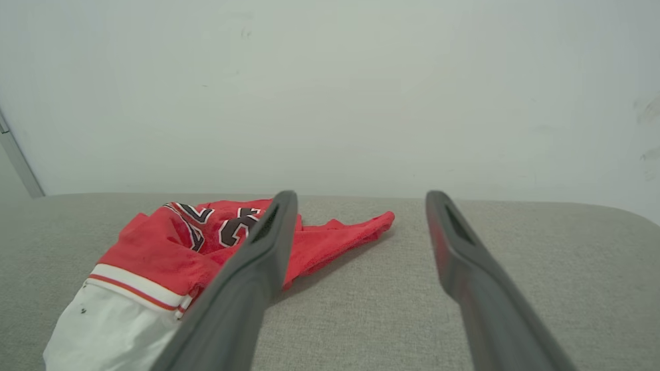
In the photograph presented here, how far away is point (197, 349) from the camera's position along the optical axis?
0.063m

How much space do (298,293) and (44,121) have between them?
81.5 cm

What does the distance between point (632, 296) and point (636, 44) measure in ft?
1.486

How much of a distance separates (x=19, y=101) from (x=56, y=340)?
0.758 meters

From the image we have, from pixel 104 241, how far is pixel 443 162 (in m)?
0.563

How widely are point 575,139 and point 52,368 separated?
0.774 meters

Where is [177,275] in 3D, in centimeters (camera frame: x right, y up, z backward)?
(-12.1, -7.2, -26.7)

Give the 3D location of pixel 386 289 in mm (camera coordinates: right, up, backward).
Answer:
(56, -103, -320)

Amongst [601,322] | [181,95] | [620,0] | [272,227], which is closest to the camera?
[272,227]

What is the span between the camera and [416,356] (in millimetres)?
255

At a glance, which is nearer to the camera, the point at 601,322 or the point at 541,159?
the point at 601,322

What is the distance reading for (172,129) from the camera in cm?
71.3

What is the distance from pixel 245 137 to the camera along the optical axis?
68.4 cm

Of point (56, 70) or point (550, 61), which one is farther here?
point (56, 70)

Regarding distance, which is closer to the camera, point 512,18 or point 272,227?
point 272,227

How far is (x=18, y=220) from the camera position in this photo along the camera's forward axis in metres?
0.543

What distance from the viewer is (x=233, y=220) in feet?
1.124

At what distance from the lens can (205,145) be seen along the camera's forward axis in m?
0.713

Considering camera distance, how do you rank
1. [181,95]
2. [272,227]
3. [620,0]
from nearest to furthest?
[272,227] → [620,0] → [181,95]

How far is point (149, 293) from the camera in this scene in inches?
10.42

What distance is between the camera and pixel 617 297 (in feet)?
0.938

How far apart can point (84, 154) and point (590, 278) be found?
992 mm

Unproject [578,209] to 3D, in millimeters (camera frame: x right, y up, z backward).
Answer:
(368, -36, -447)
